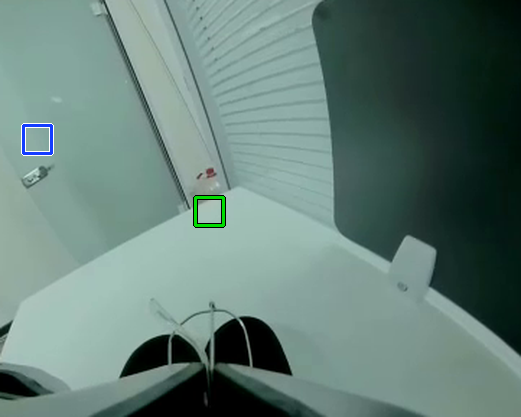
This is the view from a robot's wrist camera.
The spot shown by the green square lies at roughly 41 cm from the camera.
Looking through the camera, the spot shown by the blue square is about 76 cm away.
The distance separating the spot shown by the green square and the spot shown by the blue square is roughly 114 cm.
